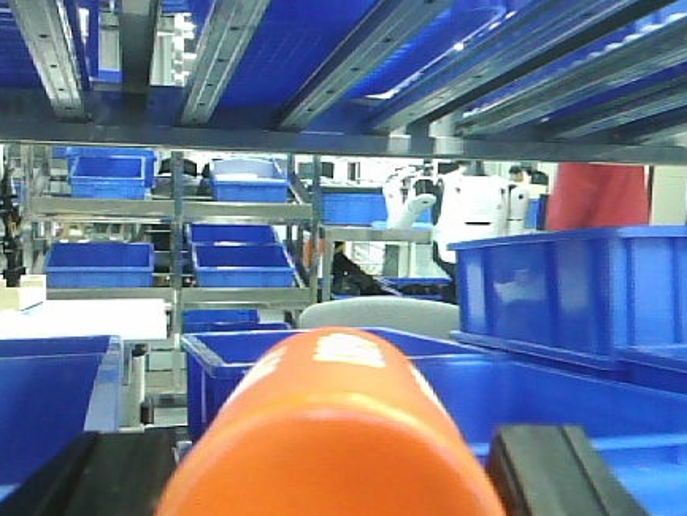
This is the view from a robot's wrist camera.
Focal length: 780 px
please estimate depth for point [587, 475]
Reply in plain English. The depth of point [587, 475] is 10.3 cm.
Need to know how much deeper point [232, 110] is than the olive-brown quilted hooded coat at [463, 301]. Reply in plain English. I can't find the olive-brown quilted hooded coat in this picture.
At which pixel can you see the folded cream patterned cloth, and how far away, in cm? No folded cream patterned cloth in view, so I can't say.
